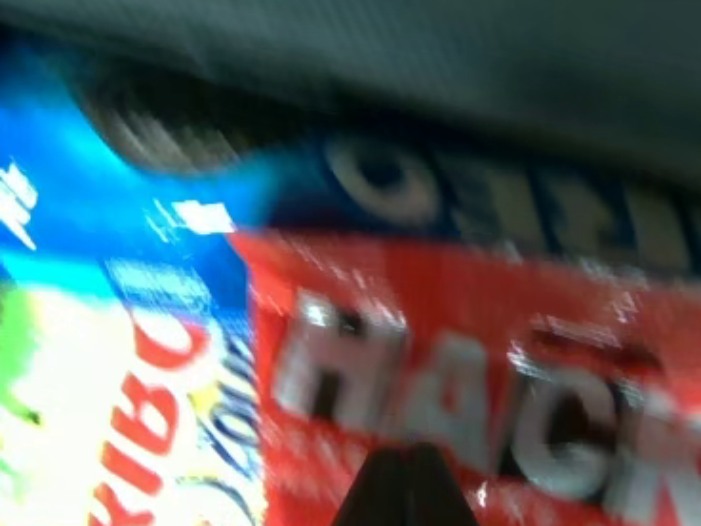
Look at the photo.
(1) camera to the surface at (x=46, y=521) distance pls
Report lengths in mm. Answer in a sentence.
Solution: The distance between the lens and the surface at (x=46, y=521) is 147 millimeters.
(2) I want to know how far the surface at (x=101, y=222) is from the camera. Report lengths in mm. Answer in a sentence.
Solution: The surface at (x=101, y=222) has a depth from the camera of 98 millimeters.
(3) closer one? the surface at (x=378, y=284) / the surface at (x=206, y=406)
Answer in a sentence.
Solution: From the camera's viewpoint, the closer of the surface at (x=378, y=284) and the surface at (x=206, y=406) is the surface at (x=378, y=284).
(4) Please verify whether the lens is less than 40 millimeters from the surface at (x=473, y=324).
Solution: No.
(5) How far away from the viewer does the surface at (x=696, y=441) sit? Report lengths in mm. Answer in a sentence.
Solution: From where the picture was taken, the surface at (x=696, y=441) is about 93 millimeters away.
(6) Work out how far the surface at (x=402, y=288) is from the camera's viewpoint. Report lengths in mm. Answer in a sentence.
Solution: The camera sees the surface at (x=402, y=288) at a depth of 96 millimeters.
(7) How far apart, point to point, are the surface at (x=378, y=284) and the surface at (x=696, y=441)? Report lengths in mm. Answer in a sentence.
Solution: Measured point to point, the surface at (x=378, y=284) and the surface at (x=696, y=441) are 56 millimeters apart.
